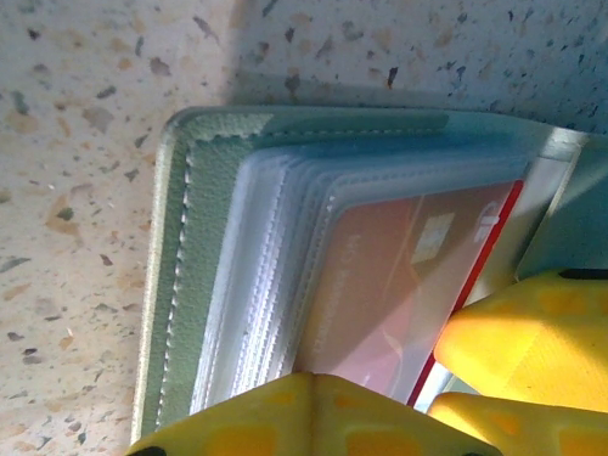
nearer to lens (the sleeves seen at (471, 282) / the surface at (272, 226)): surface at (272, 226)
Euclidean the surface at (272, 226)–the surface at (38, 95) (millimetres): 35
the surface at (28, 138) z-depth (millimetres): 56
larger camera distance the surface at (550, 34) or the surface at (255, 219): surface at (550, 34)
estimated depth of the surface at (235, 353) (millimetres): 85
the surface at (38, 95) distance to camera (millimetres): 54
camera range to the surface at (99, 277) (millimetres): 72
